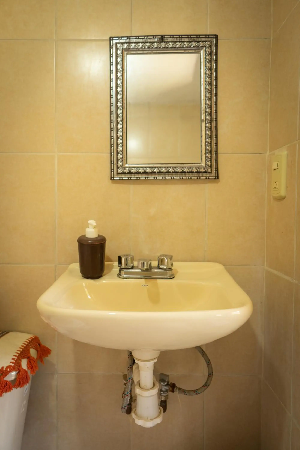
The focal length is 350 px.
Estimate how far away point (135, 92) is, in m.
1.036
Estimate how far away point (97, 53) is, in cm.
104.0
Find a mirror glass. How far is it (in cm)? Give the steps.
Position in the image: (163, 108)
Edges: (162, 163), (164, 53)
Span in pixels = sqrt((164 - 162)^2 + (163 - 53)^2) = 110 px
True span: about 32.4 cm
Depth = focal length * true span / span in pixels = 350 * 32.4 / 110 = 103.1 cm
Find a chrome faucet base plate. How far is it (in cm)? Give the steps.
Position in the image: (146, 273)
Edges: (118, 273), (174, 274)
Span in pixels = sqrt((174 - 118)^2 + (274 - 273)^2) = 56 px
True span: about 15.3 cm
Depth = focal length * true span / span in pixels = 350 * 15.3 / 56 = 95.6 cm
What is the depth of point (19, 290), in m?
1.073
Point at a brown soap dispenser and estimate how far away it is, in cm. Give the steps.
Position in the image: (92, 252)
Edges: (91, 220), (92, 279)
Span in pixels = sqrt((92 - 91)^2 + (279 - 220)^2) = 59 px
True span: about 15.5 cm
Depth = focal length * true span / span in pixels = 350 * 15.5 / 59 = 91.9 cm
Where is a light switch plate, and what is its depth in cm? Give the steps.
Position in the image: (279, 174)
Edges: (278, 198), (279, 150)
Span in pixels = sqrt((279 - 278)^2 + (198 - 150)^2) = 48 px
True span: about 13.2 cm
Depth = focal length * true span / span in pixels = 350 * 13.2 / 48 = 96.2 cm
